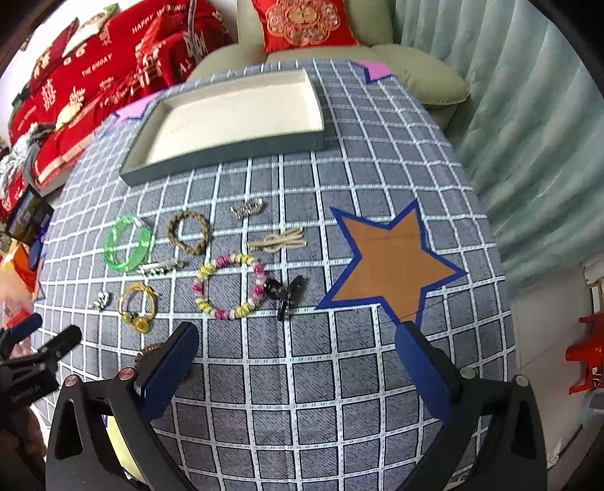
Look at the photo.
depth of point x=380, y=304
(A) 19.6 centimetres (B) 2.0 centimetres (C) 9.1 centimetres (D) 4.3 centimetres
A
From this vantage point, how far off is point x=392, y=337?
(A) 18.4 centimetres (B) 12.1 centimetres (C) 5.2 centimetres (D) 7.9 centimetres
A
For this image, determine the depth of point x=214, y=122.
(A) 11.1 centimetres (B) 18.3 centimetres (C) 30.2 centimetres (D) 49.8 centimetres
C
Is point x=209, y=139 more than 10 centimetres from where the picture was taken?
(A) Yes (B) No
A
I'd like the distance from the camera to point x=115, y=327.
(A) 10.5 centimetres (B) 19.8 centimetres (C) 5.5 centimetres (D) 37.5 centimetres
B
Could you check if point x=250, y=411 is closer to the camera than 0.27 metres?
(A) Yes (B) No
A
